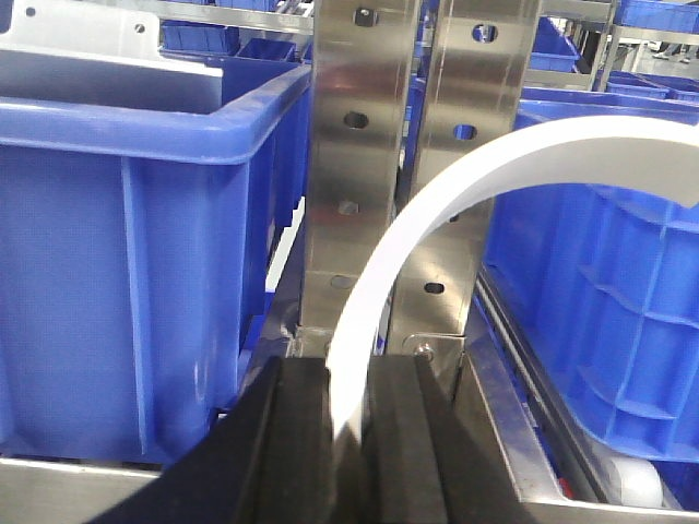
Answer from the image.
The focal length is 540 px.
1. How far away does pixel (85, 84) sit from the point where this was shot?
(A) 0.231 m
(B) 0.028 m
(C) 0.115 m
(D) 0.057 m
A
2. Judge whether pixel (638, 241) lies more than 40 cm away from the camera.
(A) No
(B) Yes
A
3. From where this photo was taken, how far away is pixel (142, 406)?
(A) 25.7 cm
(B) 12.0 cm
A
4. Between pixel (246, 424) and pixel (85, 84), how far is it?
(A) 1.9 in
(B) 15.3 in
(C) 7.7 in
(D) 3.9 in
C
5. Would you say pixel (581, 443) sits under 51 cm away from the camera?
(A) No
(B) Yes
B
